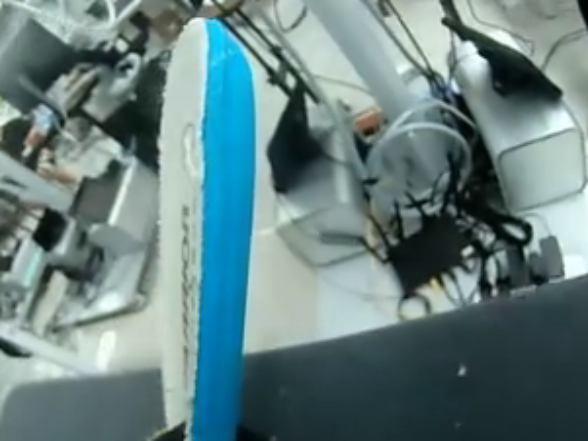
* **distance camera to the surface at (10, 264):** 2.75 m
* **the surface at (383, 313) distance from viewpoint:** 0.99 m
* **viewer distance to the surface at (428, 30):** 1.65 m
* **the surface at (120, 4) camera range:** 3.96 m
* **the surface at (24, 252) depth value:** 2.76 m
